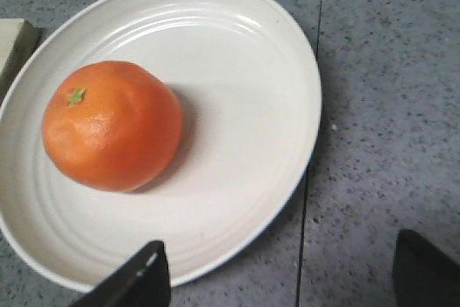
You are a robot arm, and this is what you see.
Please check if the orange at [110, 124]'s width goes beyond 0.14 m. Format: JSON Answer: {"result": false}
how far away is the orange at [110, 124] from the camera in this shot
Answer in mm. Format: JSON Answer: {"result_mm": 210}
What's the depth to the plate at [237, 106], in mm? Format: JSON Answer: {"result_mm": 263}
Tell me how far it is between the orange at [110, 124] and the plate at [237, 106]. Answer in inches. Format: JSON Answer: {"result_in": 3.1}
